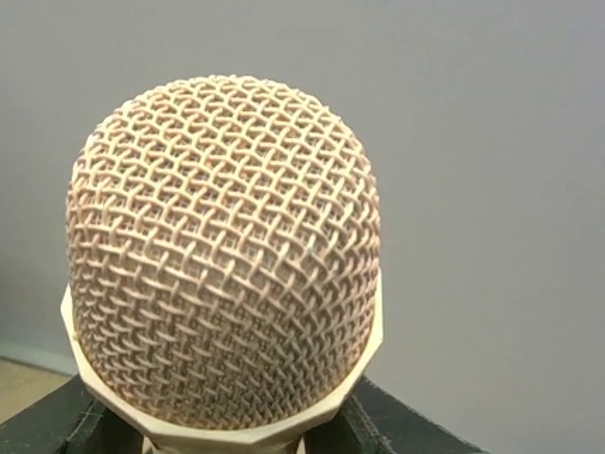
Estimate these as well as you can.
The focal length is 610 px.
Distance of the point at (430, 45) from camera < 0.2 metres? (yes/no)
no
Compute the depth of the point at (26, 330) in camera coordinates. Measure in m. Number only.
0.620
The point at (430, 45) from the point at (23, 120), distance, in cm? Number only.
31.2
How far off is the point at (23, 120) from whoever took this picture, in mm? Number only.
474
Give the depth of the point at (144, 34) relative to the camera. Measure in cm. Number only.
42.4
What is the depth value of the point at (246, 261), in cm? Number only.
7.3
